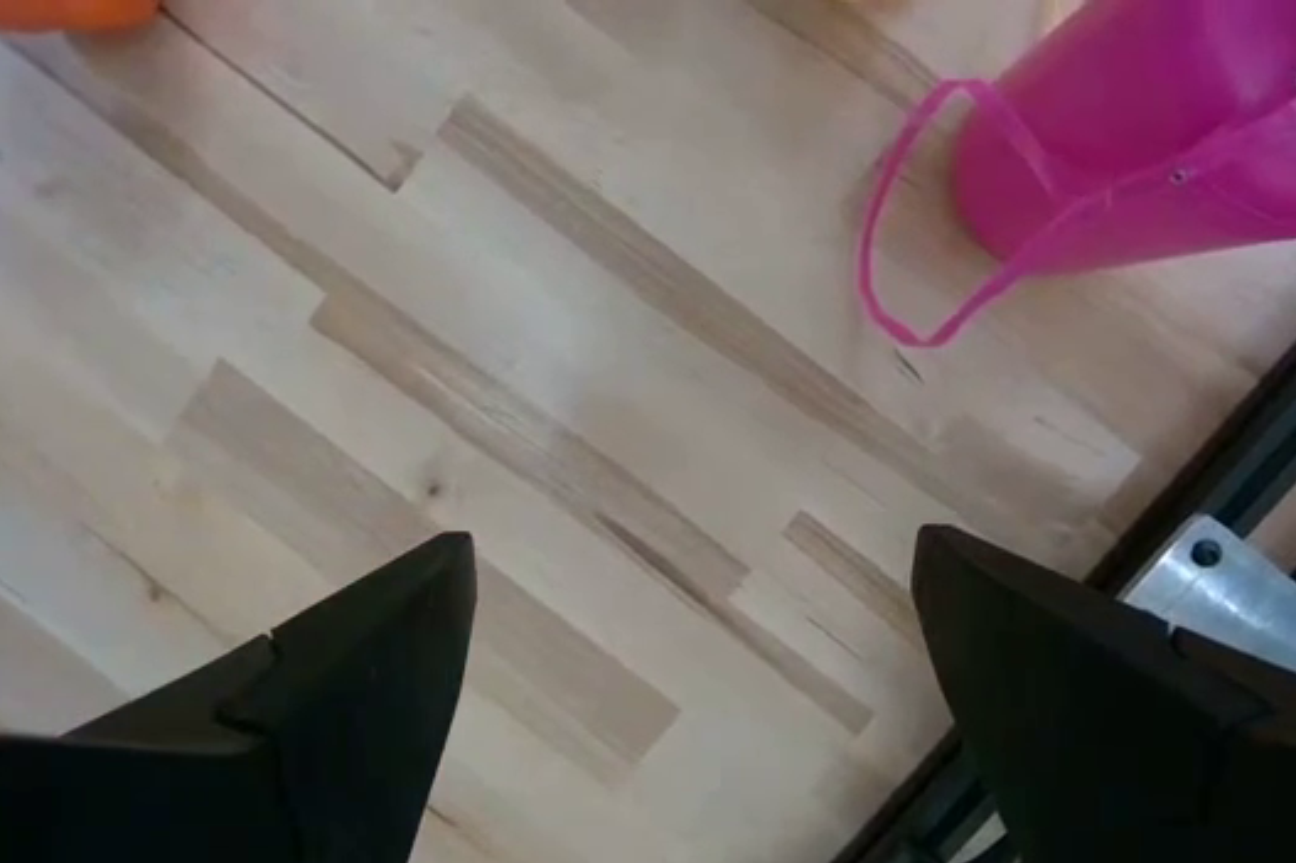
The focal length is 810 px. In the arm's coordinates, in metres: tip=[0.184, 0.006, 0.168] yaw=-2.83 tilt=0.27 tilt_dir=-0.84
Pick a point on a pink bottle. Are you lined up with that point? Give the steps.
Pink bottle: at (1186, 136)
Spot straight below the gripper: (727, 433)
Gap right in the picture ≈ 0.087 m
Gap up in the picture ≈ 0.071 m
Picture right, in the arm's axes = (cos(yaw), sin(yaw)) = (cos(-2.83), sin(-2.83)) = (-0.952, -0.307)
Picture up, in the arm's axes = (-sin(yaw), cos(yaw)) = (0.307, -0.952)
Move = gap right × picture right + gap up × picture up = 0.087 × (-0.952, -0.307) + 0.071 × (0.307, -0.952) = (-0.061, -0.094) m
Target = tip + move = (0.184, 0.006) + (-0.061, -0.094) = (0.123, -0.088) m
Distance to move = √((-0.061)² + (-0.094)²) = 0.112 m
Lined up (within 0.02 m)? 0.112 ≥ 0.02, so no
